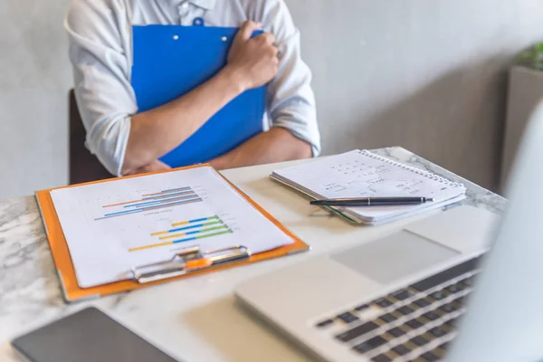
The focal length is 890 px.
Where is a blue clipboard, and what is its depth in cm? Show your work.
Position in the image: (185, 73)
Edge pixels: (152, 26), (233, 147)
Size in the image = √((233 − 152)² + (147 − 26)²) = 146 px
Real size ≈ 22.0 cm
Depth = focal length × real size / size in the image = 890 × 22.0 / 146 = 134.1 cm
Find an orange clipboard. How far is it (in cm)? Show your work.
Position in the image: (182, 259)
Edge pixels: (52, 253), (307, 248)
Size in the image = √((307 − 52)² + (253 − 248)²) = 255 px
Real size ≈ 24.6 cm
Depth = focal length × real size / size in the image = 890 × 24.6 / 255 = 85.9 cm
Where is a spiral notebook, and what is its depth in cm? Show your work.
Position in the image: (369, 184)
Edge pixels: (271, 175), (463, 196)
Size in the image = √((463 − 271)² + (196 − 175)²) = 193 px
Real size ≈ 22.5 cm
Depth = focal length × real size / size in the image = 890 × 22.5 / 193 = 103.8 cm
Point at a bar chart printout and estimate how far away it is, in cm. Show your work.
Position in the image: (156, 221)
Edge pixels: (63, 230), (271, 221)
Size in the image = √((271 − 63)² + (230 − 221)²) = 208 px
Real size ≈ 21.7 cm
Depth = focal length × real size / size in the image = 890 × 21.7 / 208 = 92.9 cm
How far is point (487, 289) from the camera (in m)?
0.595
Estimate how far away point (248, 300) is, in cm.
77.5
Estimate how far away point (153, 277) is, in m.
0.823
